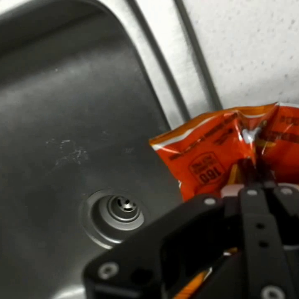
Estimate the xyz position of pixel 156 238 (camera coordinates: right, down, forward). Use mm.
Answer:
(3, 29, 100)

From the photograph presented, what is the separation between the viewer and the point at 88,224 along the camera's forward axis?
519 millimetres

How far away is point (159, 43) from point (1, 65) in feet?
0.853

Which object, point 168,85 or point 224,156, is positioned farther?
point 168,85

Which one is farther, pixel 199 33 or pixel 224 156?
pixel 199 33

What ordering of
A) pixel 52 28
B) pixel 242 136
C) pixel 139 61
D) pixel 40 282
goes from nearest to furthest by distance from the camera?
pixel 242 136, pixel 139 61, pixel 52 28, pixel 40 282

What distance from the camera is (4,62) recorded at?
0.417m

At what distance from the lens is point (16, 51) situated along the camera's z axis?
15.96 inches

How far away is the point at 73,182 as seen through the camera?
484mm

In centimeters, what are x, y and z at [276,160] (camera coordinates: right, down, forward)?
(6.6, 0.6, 14.9)

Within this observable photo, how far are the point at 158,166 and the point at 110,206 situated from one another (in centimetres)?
13.0

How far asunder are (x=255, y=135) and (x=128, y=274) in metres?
0.097

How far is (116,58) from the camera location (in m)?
0.387

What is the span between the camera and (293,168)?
14.8 centimetres

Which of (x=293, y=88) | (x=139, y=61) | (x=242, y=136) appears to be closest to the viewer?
(x=242, y=136)

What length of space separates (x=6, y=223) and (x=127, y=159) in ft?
0.746

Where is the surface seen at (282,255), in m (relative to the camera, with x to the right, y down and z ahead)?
(0.036, 0.029, 0.077)

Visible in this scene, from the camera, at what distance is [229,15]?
0.229m

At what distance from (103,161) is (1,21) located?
22.3 centimetres

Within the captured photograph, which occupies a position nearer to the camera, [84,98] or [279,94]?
[279,94]

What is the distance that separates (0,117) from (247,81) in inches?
14.01

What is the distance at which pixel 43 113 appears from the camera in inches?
17.42

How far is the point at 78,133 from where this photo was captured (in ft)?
1.461
